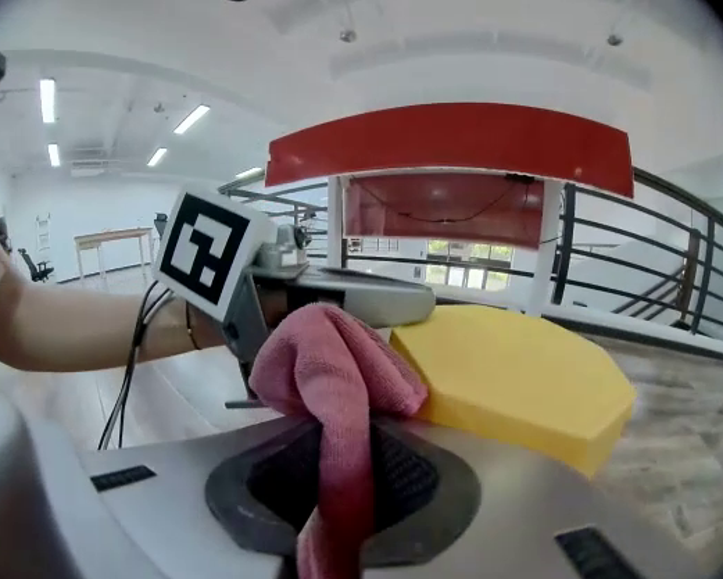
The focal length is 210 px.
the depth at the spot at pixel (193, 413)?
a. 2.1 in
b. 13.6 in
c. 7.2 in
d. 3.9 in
b
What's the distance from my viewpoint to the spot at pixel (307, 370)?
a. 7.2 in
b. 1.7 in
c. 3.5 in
c
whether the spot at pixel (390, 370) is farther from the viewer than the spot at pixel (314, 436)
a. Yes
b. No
a
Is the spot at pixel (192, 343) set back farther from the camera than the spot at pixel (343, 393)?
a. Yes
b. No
a
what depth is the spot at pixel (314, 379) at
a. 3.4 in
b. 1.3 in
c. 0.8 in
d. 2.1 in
a
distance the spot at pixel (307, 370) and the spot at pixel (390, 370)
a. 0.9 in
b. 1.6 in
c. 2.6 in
b
